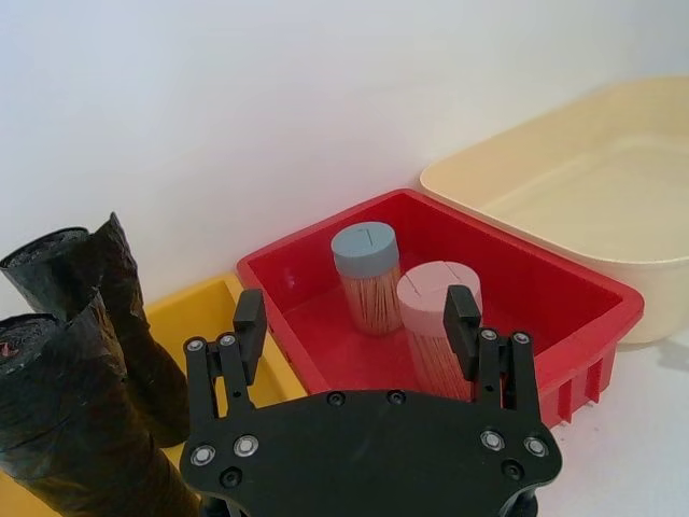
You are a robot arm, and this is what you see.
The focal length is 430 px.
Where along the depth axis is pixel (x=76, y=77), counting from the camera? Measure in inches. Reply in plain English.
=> Seen from the camera, pixel (x=76, y=77) lies at a depth of 11.0 in.
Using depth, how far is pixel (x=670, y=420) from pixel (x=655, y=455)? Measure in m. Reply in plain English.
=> Taking depth into account, pixel (x=670, y=420) and pixel (x=655, y=455) are 0.029 m apart.
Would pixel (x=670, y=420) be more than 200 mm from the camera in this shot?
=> Yes
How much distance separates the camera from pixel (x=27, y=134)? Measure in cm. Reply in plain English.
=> Seen from the camera, pixel (x=27, y=134) lies at a depth of 27.5 cm.
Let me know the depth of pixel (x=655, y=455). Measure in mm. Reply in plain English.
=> The estimated depth of pixel (x=655, y=455) from the camera is 234 mm.
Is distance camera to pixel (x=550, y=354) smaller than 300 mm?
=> Yes
